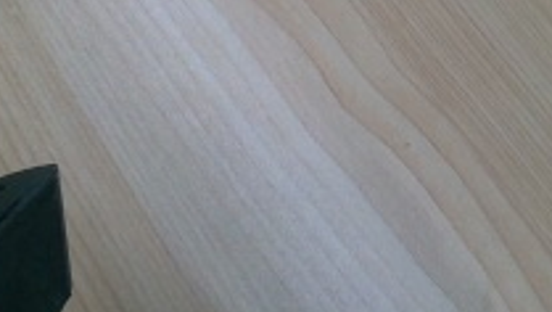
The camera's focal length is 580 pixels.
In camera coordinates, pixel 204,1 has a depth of seventeen centimetres.
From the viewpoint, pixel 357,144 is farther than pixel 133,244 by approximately three centimetres.
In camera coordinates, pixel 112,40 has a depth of sixteen centimetres.
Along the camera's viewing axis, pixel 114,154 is fifteen centimetres out.
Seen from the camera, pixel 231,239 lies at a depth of fifteen centimetres.
